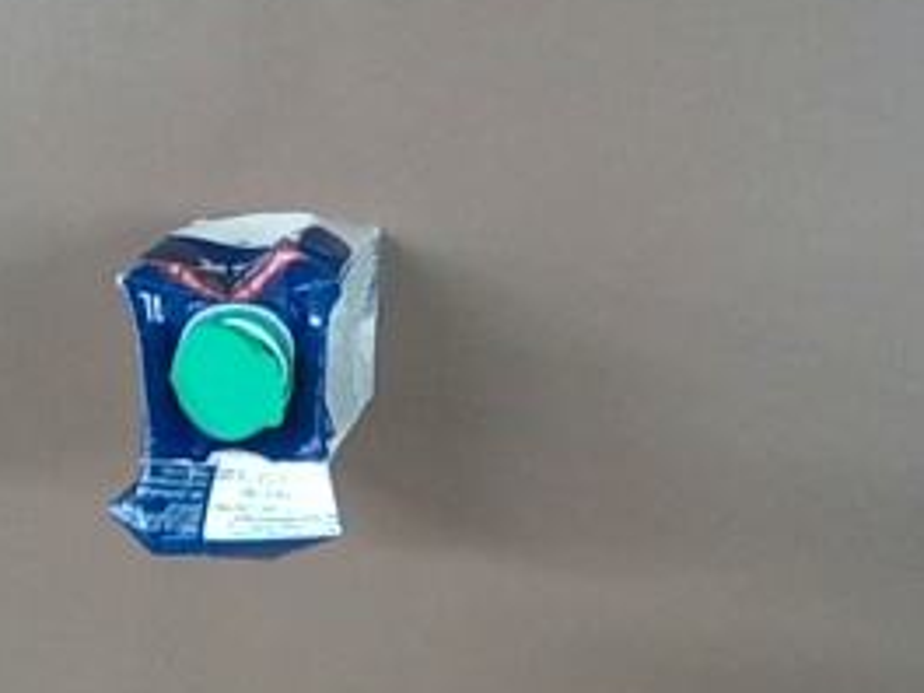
Input: Is the green cap at <229, 365>'s width bigger than 1.8 centimeters? Return a boolean.
Output: true
